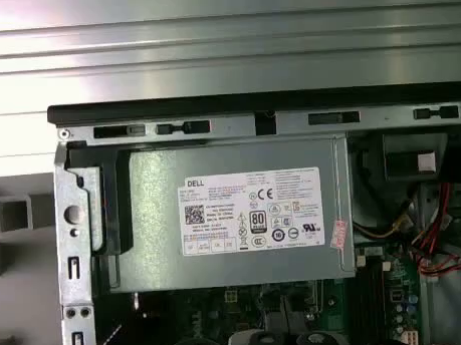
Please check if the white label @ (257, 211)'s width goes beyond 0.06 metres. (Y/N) N.
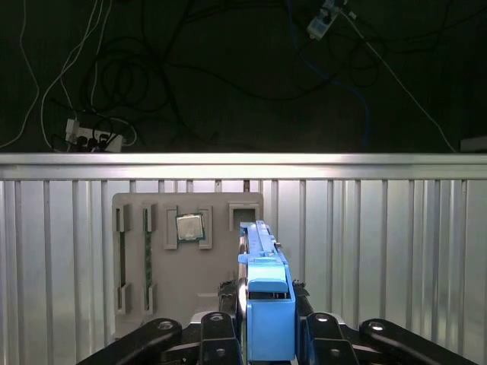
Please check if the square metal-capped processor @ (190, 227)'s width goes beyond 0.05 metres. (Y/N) N.
